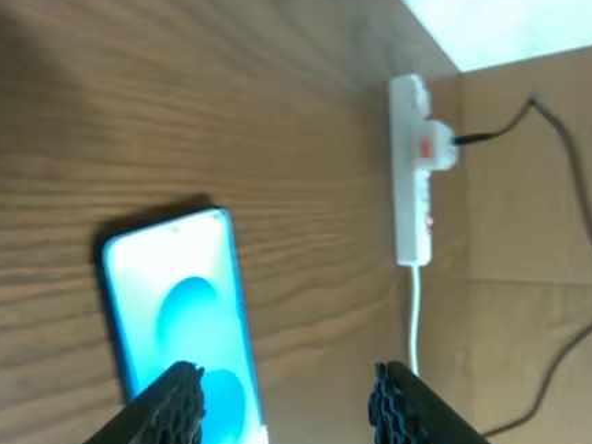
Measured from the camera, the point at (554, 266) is 82.9 cm away.
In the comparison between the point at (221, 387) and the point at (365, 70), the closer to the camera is the point at (221, 387).
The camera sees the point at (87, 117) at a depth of 16.6 cm.
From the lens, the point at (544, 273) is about 83.7 cm away.
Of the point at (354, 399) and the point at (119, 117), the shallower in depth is the point at (119, 117).
